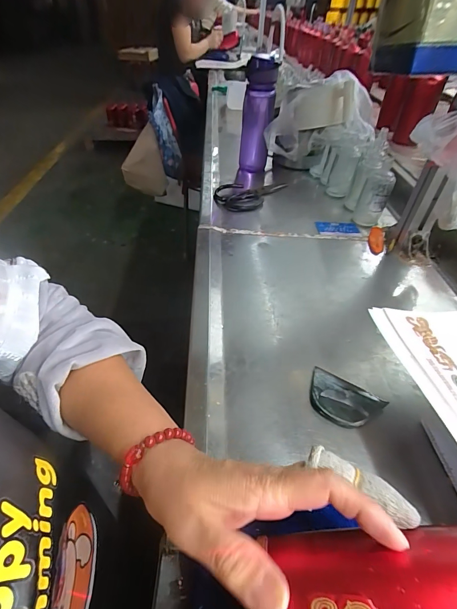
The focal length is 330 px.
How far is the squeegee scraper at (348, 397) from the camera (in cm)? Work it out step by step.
Edges: (311, 374), (382, 410)
Real span ≈ 9.0 cm
Apparent span = sqrt((382 - 311)^2 + (410 - 374)^2) = 80 px
Distance from the camera = focal length * real span / apparent span = 330 * 9.0 / 80 = 37.1 cm
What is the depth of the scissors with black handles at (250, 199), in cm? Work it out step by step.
Edges: (217, 187), (285, 188)
Real span ≈ 15.7 cm
Apparent span = sqrt((285 - 217)^2 + (188 - 187)^2) = 68 px
Distance from the camera = focal length * real span / apparent span = 330 * 15.7 / 68 = 76.2 cm
